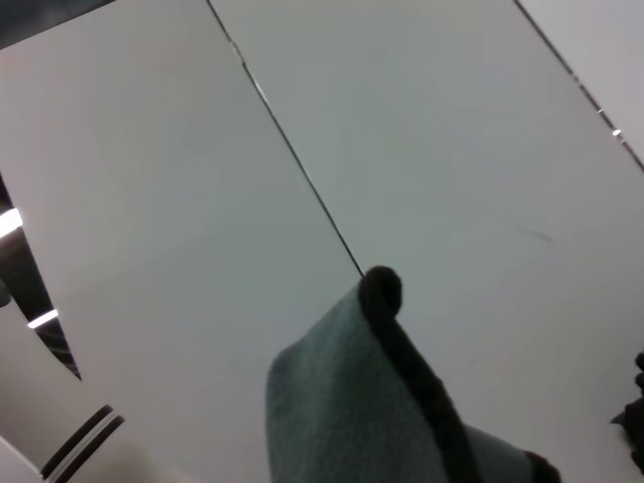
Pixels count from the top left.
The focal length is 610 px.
[INFO] point (x=264, y=73) camera depth (cm): 88.2
[INFO] point (x=227, y=243) z distance from camera (cm): 83.1
[INFO] foreground pick, point (x=163, y=42) vs point (x=485, y=366): point (x=485, y=366)
[INFO] camera range to point (x=552, y=439) (cm): 74.1
[INFO] camera range to point (x=567, y=88) (cm): 82.8
